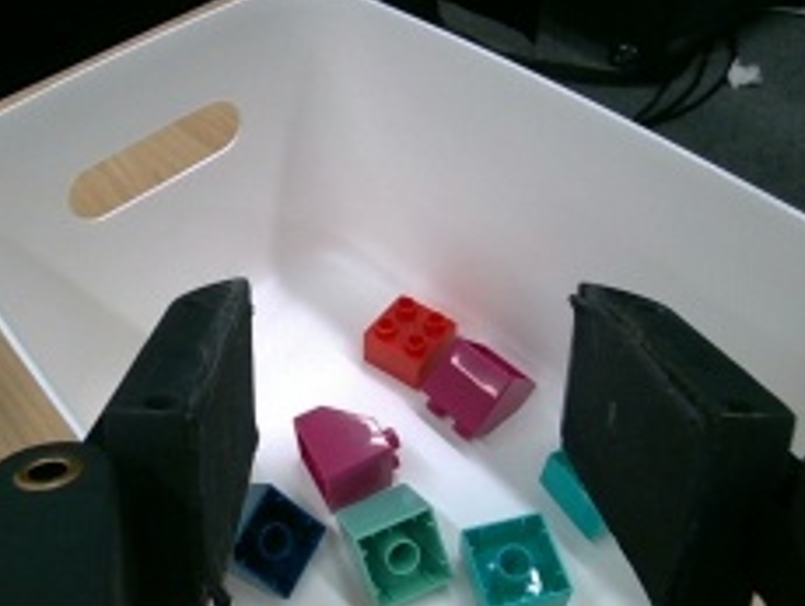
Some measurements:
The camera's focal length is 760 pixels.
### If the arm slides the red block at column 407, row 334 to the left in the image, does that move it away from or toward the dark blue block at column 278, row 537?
toward

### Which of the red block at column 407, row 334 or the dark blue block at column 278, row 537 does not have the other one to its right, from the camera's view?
the red block

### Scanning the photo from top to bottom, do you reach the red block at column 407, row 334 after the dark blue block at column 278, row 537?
no

